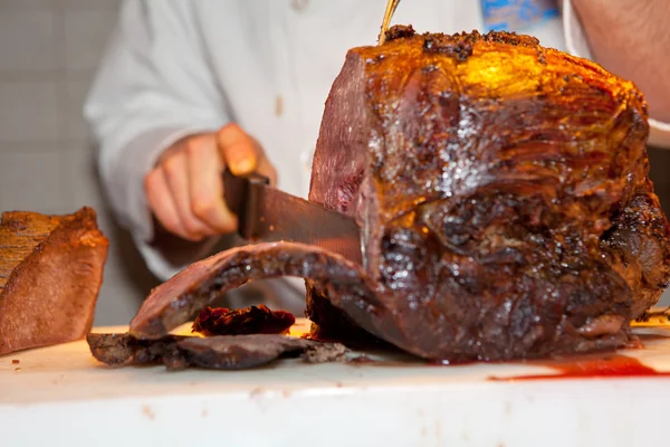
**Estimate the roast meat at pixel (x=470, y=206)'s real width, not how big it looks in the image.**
22.1 cm

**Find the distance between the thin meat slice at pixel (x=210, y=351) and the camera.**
Approximately 73.4 cm.

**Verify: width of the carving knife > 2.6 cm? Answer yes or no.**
Yes.

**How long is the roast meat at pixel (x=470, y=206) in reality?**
It's about 34.1 cm long.

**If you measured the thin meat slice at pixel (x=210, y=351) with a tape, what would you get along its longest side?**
About 17.0 cm, I think.

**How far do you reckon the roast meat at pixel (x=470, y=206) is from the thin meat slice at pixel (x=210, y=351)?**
Around 19.7 cm, point to point.

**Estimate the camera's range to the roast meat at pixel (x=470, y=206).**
I'd say 74.2 cm.

